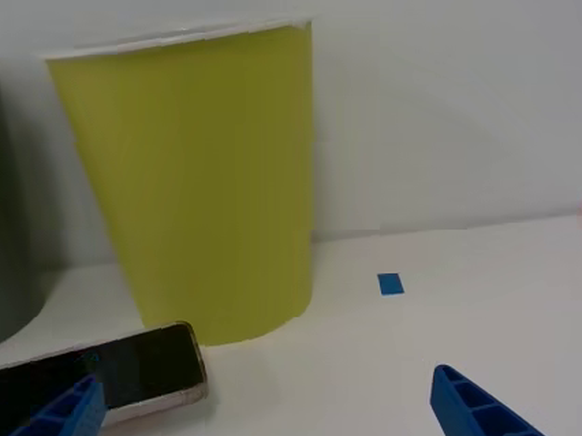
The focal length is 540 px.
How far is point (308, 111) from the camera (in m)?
0.40
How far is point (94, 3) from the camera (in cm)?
48.7
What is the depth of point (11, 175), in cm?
46.8
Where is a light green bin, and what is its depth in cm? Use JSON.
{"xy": [197, 182], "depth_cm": 36.2}
